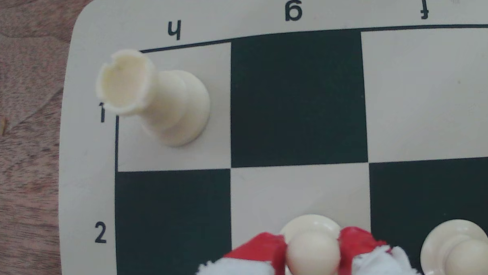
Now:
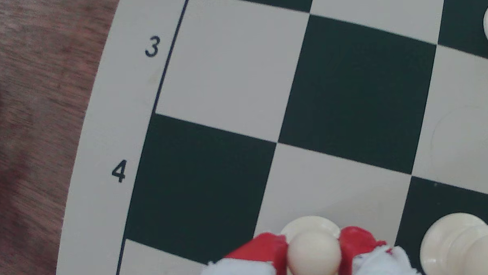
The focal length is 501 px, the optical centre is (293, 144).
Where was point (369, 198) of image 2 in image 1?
out of view
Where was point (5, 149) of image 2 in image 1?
out of view
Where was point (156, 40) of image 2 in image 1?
out of view
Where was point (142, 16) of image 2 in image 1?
out of view
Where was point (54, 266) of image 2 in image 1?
out of view
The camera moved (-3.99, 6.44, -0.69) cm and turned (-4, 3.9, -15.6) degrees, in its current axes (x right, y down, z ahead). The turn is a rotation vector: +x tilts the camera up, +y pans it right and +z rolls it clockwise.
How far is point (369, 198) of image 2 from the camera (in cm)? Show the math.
In image 1: out of view, so can't triangulate
Depth: about 13.2 cm
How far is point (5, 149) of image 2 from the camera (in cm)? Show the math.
In image 1: out of view, so can't triangulate
Depth: about 14.4 cm
